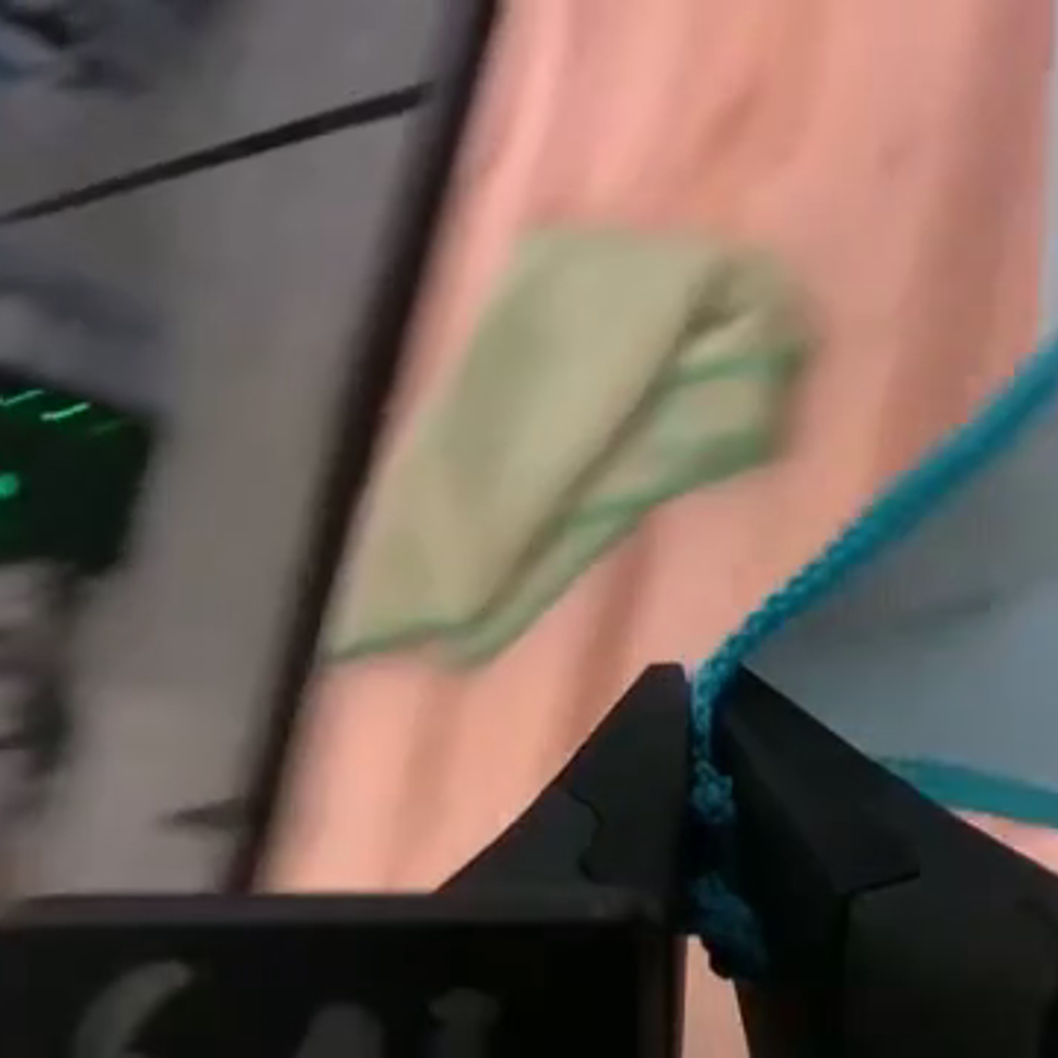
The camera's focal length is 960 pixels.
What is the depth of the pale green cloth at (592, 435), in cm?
45.9
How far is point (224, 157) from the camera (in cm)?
294.1
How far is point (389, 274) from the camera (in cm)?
57.6
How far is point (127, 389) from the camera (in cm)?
288.1
